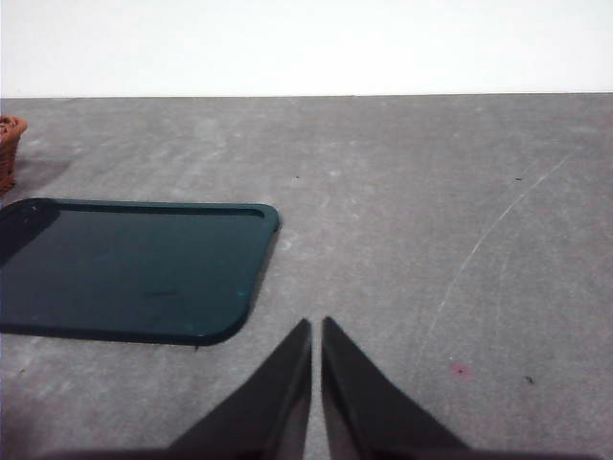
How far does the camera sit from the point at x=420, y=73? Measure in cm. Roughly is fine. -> Its depth is about 66 cm.
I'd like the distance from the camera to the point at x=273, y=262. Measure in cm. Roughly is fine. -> The point at x=273, y=262 sits about 34 cm away.
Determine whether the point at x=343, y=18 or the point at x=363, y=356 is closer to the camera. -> the point at x=363, y=356
